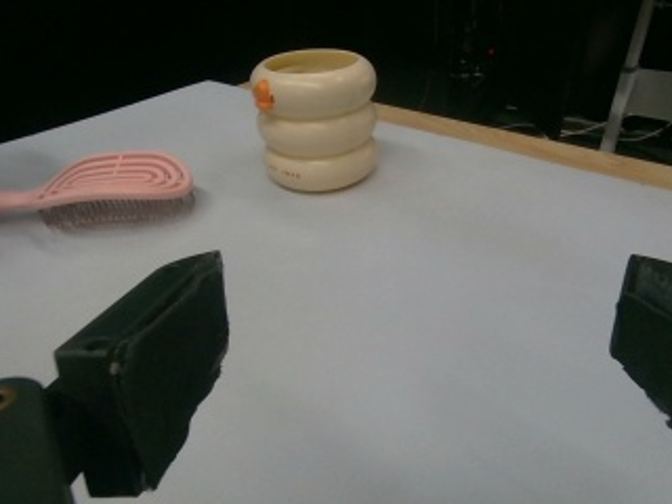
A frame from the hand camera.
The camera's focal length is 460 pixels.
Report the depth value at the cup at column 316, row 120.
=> It's about 35.6 cm away.
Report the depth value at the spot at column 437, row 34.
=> It's about 150.4 cm away.
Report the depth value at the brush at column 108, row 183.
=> It's about 36.5 cm away.
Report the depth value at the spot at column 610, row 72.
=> It's about 156.3 cm away.
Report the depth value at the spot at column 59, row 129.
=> It's about 56.9 cm away.
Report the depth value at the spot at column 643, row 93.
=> It's about 143.5 cm away.
